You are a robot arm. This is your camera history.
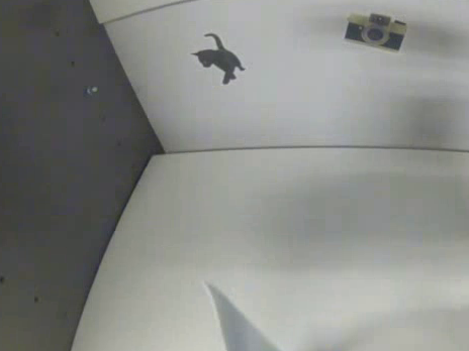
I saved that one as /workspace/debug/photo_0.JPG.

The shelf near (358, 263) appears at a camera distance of 18.1 cm.
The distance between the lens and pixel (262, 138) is 29.7 cm.
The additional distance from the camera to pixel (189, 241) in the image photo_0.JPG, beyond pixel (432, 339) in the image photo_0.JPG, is 8.8 cm.
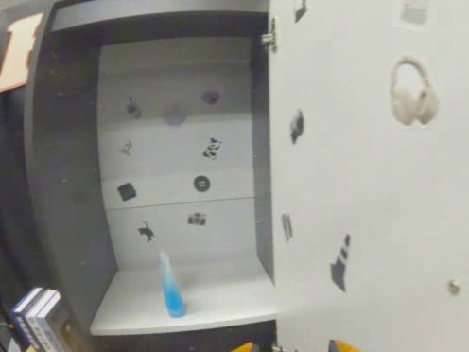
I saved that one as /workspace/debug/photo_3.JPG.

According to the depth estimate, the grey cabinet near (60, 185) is 45.6 cm from the camera.
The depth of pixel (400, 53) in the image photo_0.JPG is 21.3 cm.
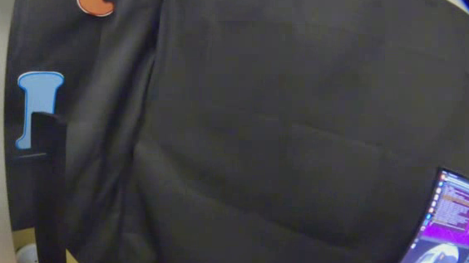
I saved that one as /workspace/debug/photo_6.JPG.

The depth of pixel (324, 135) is 64.2 cm.
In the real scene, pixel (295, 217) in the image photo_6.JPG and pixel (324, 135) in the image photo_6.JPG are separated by 24.3 cm, point to point.
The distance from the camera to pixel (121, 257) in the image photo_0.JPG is 22.5 cm.
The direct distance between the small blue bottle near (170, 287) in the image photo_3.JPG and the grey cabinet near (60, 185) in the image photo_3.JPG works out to 26.8 cm.
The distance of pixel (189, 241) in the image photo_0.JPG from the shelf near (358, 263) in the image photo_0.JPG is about 11.3 cm.
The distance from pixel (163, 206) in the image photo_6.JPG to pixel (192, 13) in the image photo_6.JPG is 72.5 cm.
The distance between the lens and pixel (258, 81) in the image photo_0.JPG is 25.8 cm.
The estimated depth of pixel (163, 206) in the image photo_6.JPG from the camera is 82.4 cm.
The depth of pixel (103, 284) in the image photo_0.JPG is 21.1 cm.
